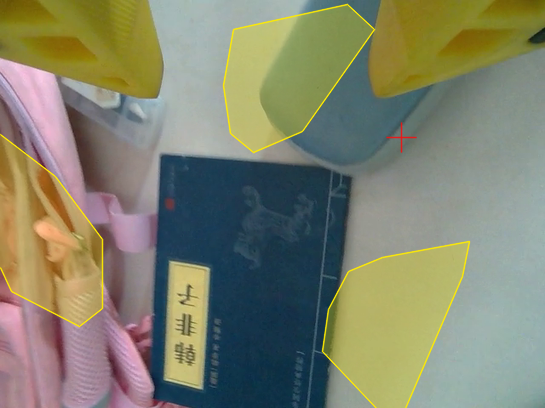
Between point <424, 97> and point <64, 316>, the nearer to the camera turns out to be point <424, 97>.
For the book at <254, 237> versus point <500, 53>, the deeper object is the book at <254, 237>.
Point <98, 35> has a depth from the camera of 6 centimetres.
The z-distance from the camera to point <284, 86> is 18 centimetres.
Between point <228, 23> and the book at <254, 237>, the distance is 14 centimetres.
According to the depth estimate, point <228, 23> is 22 centimetres from the camera.
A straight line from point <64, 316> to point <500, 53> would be 27 centimetres long.
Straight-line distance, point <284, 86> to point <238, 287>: 13 centimetres.
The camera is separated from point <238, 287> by 22 centimetres.
